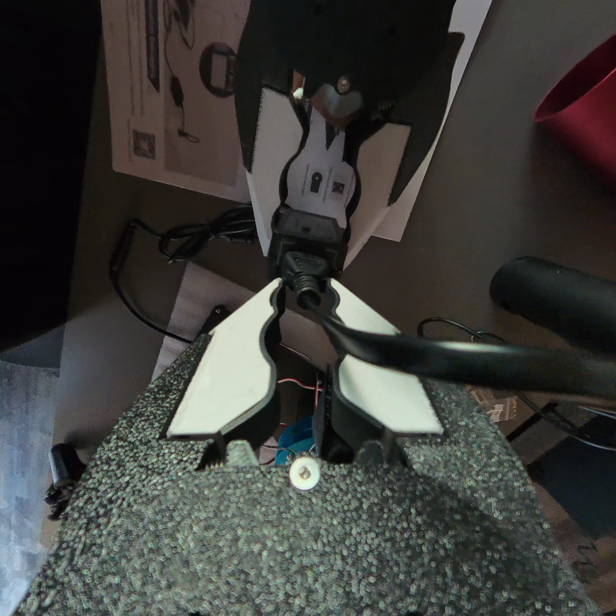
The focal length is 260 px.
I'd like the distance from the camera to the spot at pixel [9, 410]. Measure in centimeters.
142.4 centimeters.
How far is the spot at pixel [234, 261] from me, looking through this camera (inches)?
10.9 inches.
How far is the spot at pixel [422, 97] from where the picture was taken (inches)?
4.7 inches.
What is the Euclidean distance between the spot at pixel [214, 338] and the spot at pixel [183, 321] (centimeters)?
24.3 centimeters.
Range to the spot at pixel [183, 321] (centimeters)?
30.6 centimeters.
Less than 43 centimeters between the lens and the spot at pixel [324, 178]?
Yes.
